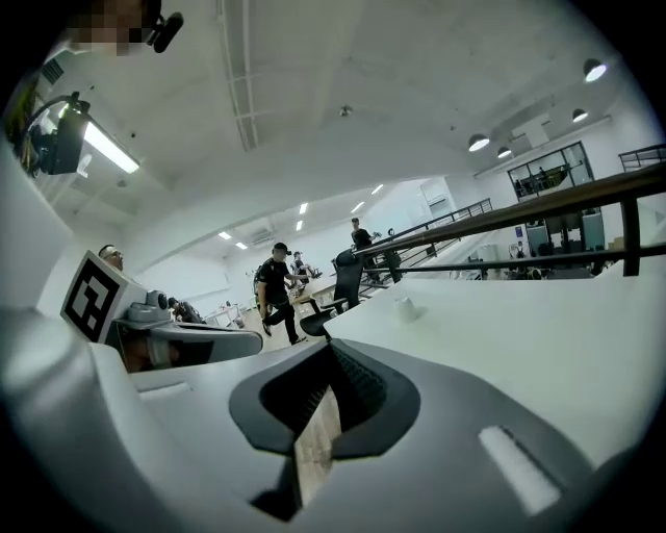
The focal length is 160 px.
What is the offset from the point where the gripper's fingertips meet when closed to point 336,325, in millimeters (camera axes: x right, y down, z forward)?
(27, 245, 628)

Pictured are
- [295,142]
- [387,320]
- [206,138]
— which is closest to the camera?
[387,320]

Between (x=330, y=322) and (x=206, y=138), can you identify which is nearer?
(x=330, y=322)

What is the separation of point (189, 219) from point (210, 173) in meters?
0.85

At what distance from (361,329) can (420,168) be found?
4455 mm

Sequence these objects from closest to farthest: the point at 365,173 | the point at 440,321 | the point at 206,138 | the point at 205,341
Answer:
1. the point at 205,341
2. the point at 440,321
3. the point at 206,138
4. the point at 365,173

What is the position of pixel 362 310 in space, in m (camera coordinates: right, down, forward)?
(0.155, 0.240, 0.781)

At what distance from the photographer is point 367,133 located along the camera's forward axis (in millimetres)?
2727

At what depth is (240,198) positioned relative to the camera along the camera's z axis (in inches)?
89.11

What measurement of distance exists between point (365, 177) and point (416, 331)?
10.534 ft

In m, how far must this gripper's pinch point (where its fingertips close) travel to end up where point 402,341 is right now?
0.44

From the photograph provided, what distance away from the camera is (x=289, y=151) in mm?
2414

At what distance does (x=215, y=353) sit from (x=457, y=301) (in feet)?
2.24

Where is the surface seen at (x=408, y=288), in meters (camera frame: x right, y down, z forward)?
(0.414, 0.135, 0.802)

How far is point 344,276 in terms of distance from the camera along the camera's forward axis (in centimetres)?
176.4

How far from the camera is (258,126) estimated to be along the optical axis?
200.1cm

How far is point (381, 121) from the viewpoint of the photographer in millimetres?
2682

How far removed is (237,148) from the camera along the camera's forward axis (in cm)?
212.4

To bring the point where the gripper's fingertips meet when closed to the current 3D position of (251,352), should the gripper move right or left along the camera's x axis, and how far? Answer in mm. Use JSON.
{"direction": "left", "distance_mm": 69}

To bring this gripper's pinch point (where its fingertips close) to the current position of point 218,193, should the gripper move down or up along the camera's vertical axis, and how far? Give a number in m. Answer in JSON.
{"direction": "up", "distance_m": 1.233}

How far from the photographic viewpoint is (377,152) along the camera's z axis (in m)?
2.90

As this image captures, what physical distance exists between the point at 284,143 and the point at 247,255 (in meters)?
4.25

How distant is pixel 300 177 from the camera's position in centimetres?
253.5

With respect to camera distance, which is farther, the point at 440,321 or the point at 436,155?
the point at 436,155

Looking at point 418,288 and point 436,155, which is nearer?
point 418,288

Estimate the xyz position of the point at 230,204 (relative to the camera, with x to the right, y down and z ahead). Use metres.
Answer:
(-1.668, -0.977, 2.217)

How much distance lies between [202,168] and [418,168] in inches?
185.58
